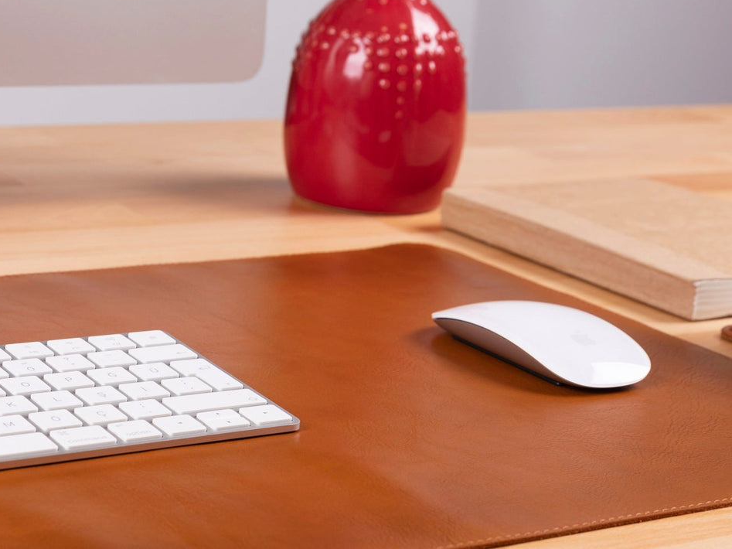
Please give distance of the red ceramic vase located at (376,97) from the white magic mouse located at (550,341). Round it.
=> ~11 inches
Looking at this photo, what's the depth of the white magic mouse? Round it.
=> ~31 inches
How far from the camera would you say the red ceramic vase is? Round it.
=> ~41 inches
